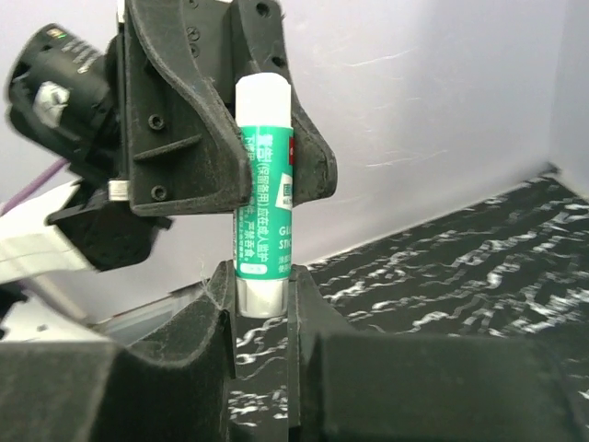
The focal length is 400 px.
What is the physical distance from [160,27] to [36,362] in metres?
0.157

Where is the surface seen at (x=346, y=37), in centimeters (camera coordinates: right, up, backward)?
(7.8, 27.5, -60.1)

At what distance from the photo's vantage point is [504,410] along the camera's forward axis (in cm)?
3.0

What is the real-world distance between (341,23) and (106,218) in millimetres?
473

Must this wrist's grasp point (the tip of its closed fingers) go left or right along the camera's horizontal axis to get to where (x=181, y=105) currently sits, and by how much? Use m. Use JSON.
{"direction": "left", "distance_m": 0.034}

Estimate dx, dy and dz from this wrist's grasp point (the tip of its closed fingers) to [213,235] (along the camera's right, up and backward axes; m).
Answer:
(-0.146, -0.009, -0.624)

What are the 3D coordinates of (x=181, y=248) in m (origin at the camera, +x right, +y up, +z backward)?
(-0.220, -0.053, -0.774)

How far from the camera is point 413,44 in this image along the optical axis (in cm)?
62.9

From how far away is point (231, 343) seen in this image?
4.62 inches

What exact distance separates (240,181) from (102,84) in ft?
0.535

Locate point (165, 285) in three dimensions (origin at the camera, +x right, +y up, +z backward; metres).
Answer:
(-0.269, -0.135, -0.822)

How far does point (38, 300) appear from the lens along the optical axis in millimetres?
445

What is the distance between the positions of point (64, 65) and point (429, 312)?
1.944ft

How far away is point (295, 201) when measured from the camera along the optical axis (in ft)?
0.442

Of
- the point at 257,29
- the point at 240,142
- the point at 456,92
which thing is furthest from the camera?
the point at 456,92

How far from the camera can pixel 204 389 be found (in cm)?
7.5

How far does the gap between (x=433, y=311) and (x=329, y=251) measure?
24.2cm

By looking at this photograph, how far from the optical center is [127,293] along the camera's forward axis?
0.811 meters

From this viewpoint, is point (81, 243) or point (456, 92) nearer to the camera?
point (81, 243)

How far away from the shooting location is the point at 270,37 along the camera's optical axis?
0.182 meters

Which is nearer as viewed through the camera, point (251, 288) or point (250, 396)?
point (251, 288)

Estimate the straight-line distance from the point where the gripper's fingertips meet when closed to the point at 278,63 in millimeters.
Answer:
95

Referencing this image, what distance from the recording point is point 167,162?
16.6cm

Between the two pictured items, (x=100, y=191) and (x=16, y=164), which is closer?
(x=100, y=191)

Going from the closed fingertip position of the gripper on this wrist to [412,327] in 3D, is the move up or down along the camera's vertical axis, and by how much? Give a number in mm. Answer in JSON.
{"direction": "down", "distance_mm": 149}

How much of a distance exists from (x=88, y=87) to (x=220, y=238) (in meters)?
0.568

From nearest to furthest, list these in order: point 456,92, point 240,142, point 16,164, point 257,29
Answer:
point 240,142 < point 257,29 < point 16,164 < point 456,92
